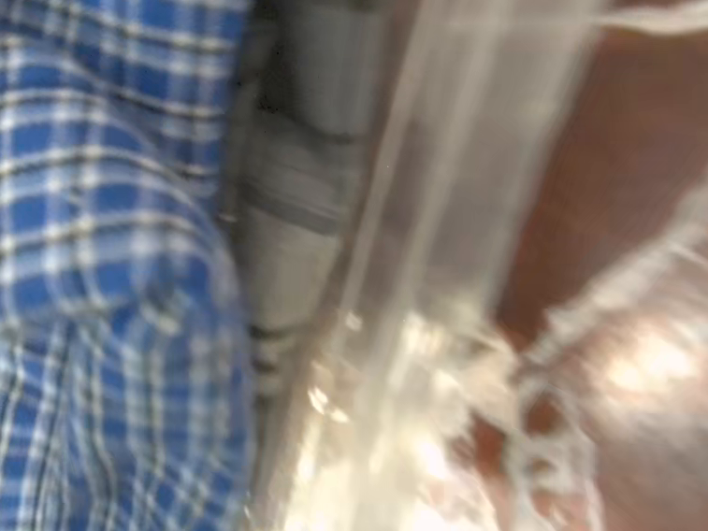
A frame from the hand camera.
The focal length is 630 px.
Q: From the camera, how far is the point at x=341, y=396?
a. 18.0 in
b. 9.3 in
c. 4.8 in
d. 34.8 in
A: c.
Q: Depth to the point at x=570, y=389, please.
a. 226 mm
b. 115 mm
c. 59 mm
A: b.
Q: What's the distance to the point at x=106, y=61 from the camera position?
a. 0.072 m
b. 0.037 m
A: a.
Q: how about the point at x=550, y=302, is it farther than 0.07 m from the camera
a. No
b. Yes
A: b.
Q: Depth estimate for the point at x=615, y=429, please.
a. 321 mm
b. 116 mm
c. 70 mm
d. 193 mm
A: b.
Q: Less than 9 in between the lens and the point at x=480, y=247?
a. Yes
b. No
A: a.
